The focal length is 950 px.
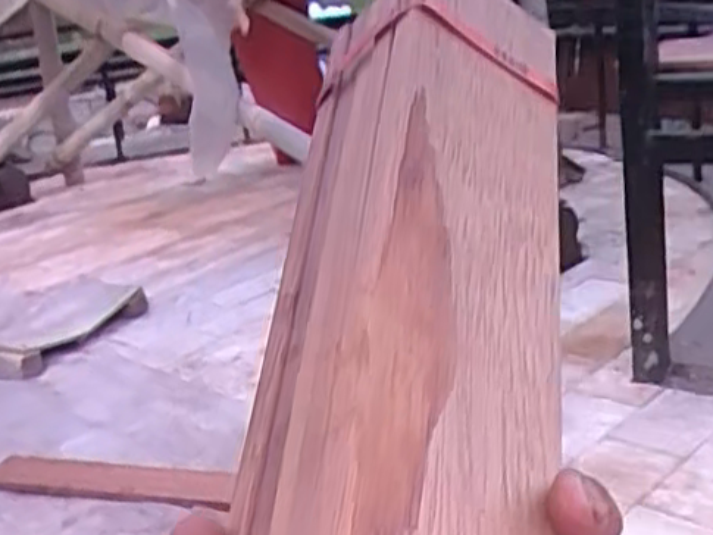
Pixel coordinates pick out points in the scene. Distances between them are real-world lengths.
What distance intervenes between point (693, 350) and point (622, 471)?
30.4cm

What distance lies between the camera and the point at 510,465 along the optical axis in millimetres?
235

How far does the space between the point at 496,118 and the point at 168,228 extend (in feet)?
7.251

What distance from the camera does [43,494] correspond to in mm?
1149

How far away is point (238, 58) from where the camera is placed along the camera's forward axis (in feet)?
8.165

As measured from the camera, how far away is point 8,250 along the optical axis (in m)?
2.394

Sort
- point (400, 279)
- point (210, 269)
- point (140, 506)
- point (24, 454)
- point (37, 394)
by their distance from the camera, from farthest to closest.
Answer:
point (210, 269)
point (37, 394)
point (24, 454)
point (140, 506)
point (400, 279)

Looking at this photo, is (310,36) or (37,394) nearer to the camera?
(37,394)

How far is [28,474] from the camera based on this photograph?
1.194 metres

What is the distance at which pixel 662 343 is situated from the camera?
1.211 m

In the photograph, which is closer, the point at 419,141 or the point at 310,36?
the point at 419,141

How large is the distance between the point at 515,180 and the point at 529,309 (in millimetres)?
46

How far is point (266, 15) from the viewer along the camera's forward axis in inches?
103.95

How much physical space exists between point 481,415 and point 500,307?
0.039 metres

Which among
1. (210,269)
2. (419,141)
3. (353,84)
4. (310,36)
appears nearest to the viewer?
(419,141)

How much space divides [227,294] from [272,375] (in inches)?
60.58

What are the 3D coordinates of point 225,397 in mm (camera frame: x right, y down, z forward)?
(-181, 180, 1320)

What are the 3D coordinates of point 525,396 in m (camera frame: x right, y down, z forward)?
(0.044, 0.034, 0.248)

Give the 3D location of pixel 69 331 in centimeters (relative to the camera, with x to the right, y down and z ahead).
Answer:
(-49.7, 11.1, 166.0)

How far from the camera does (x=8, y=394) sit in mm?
1447

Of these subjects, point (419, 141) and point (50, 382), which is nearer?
point (419, 141)

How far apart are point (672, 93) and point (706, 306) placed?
419 millimetres

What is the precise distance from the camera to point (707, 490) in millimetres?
983
